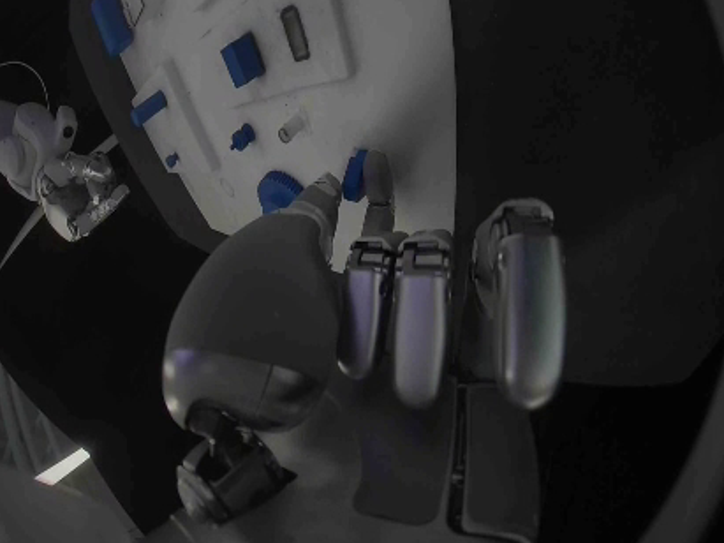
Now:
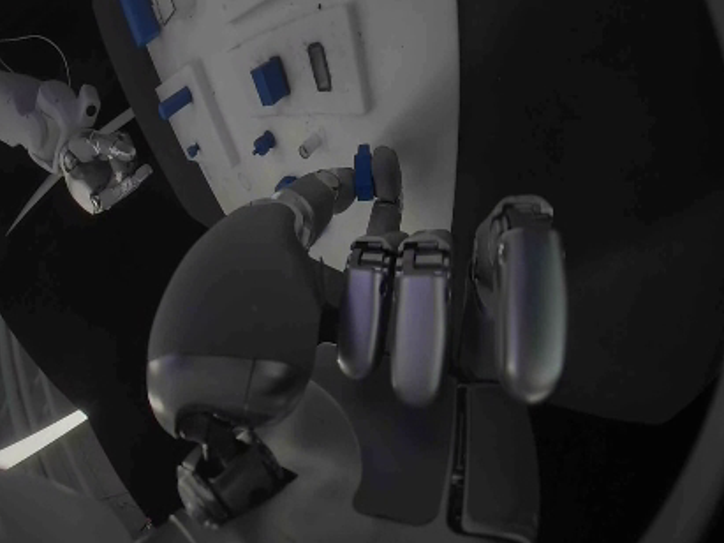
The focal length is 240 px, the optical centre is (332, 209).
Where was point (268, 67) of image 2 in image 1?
[239, 44]
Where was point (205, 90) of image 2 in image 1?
[179, 91]
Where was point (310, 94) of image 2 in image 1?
[287, 67]
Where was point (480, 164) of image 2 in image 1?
[481, 120]
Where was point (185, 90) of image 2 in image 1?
[159, 94]
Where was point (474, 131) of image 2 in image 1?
[473, 81]
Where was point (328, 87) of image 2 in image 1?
[306, 54]
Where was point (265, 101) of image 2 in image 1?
[237, 82]
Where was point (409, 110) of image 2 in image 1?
[398, 66]
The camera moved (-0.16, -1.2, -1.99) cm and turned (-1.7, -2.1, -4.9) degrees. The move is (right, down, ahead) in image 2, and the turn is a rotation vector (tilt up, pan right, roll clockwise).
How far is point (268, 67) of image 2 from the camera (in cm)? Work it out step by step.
In image 1: (239, 44)
Lens distortion: too large to triangulate
Depth by eye ≈ 13.8 cm
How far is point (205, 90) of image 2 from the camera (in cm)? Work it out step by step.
In image 1: (179, 91)
Lens distortion: too large to triangulate
Depth by eye ≈ 21.8 cm
